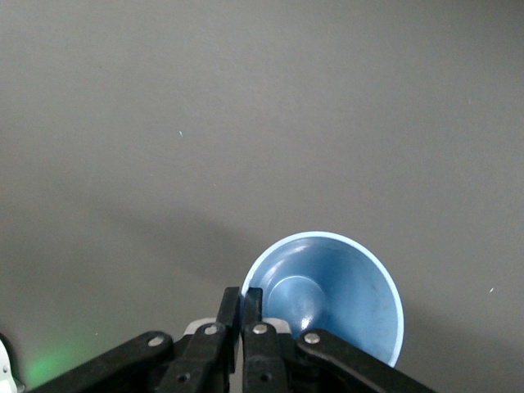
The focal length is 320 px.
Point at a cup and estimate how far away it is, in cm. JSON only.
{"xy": [327, 291], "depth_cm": 20.4}
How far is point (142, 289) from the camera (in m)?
0.479
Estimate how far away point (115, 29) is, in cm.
49.6
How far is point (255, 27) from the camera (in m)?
0.423
